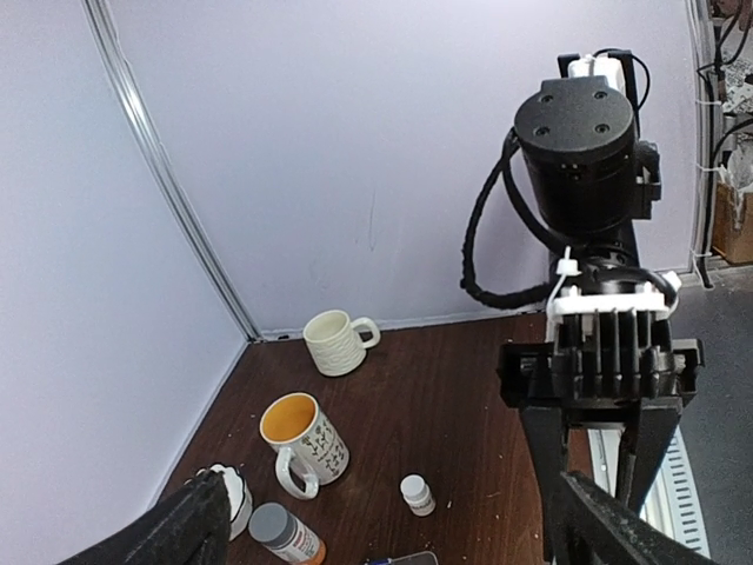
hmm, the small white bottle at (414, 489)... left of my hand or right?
right
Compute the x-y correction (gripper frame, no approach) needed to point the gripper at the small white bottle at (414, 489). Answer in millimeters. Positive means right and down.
(28, 296)
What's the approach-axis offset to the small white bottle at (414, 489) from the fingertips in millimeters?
231
